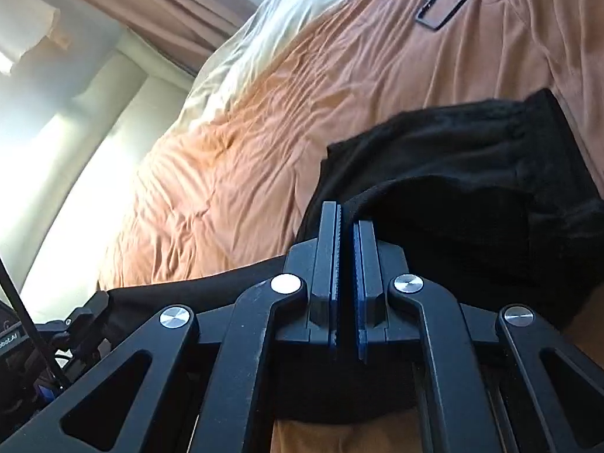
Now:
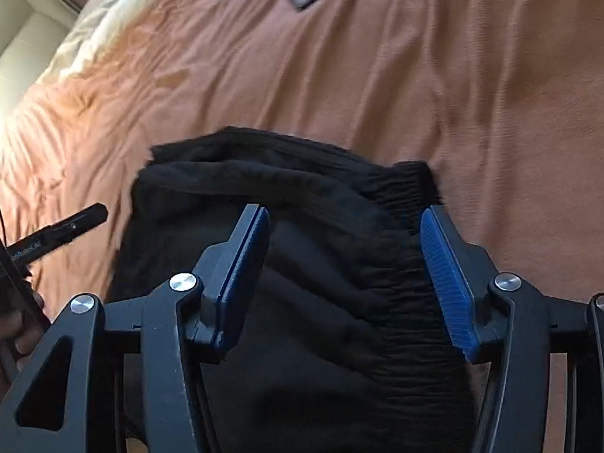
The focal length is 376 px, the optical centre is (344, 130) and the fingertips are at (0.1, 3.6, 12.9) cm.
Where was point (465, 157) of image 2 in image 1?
[570, 87]
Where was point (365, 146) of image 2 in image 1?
[508, 96]
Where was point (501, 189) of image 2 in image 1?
[595, 97]
